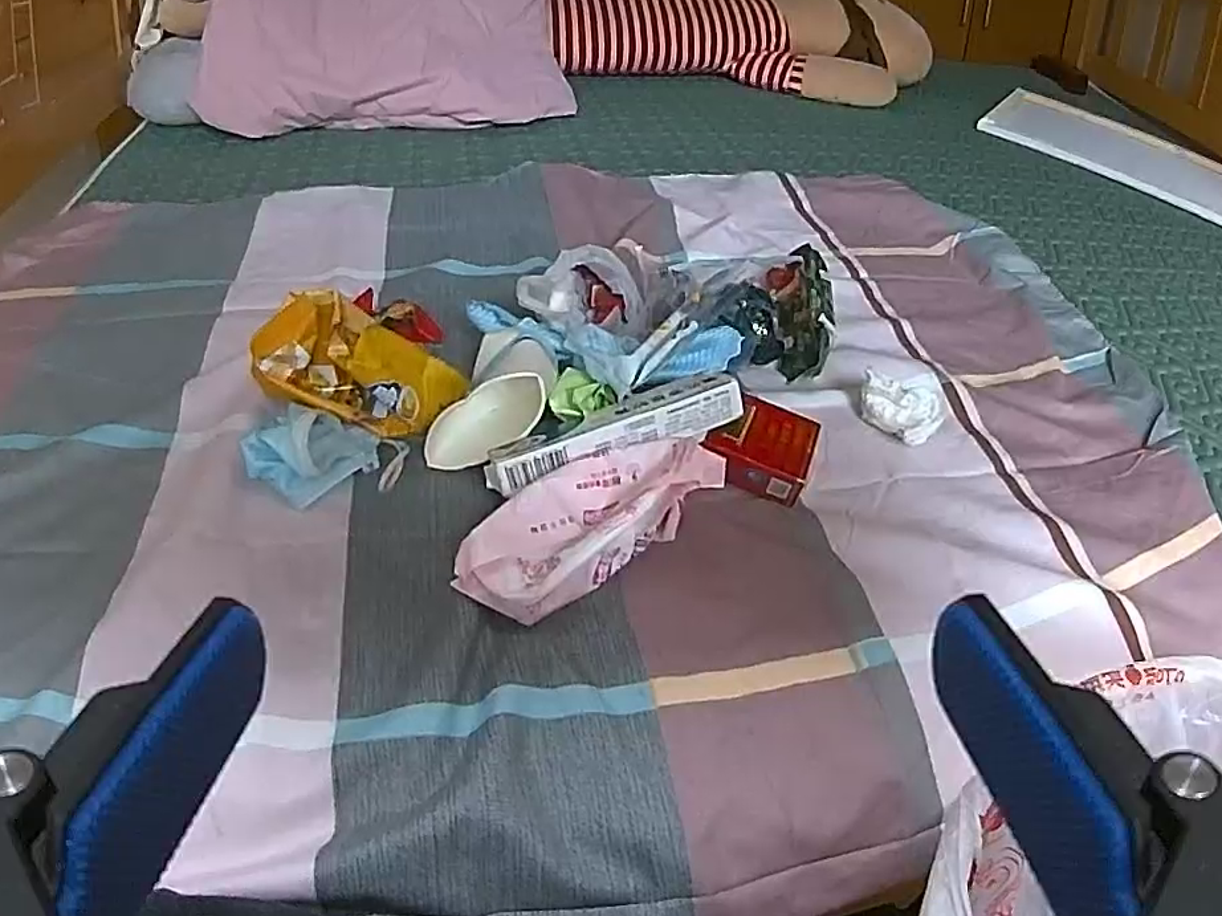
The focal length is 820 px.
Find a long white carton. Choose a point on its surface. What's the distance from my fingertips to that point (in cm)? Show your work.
Where the fingertips would meet: at (593, 589), depth ≈ 13.1 cm
Long white carton: at (691, 406), depth ≈ 42.1 cm
Ahead = object depth - fingertip depth = 42.1 - 13.1 = 29.0 cm
Right of the fingertips ≈ 5.0 cm
Down from the fingertips ≈ -1.9 cm
Total distance = √(ahead² + right² + down²) = √(29.0² + 5.0² + (-1.9)²) = 29.5 cm
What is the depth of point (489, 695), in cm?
34.0
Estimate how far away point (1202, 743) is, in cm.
29.3
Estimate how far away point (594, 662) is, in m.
0.361
